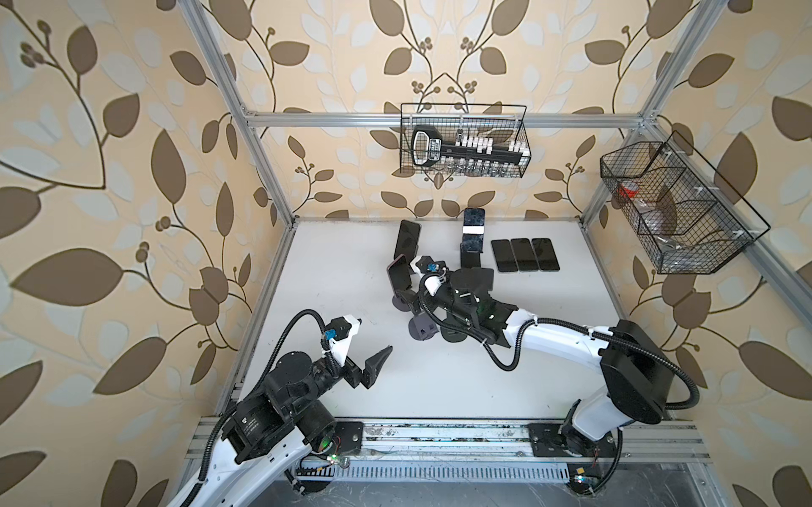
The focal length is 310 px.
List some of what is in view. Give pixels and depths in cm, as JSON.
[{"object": "front right black phone", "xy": [505, 256], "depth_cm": 110.8}, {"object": "green front left phone", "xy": [526, 258], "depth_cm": 110.6}, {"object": "front aluminium rail", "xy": [393, 451], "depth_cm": 73.8}, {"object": "back right phone", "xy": [474, 218], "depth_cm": 103.0}, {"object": "red capped clear item", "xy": [628, 189], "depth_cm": 89.4}]
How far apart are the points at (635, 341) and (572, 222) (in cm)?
86.0
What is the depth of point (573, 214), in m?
1.243
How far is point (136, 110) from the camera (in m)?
0.611
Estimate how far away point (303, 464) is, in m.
0.733
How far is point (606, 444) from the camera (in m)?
0.742
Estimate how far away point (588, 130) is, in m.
0.977
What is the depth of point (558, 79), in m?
0.862
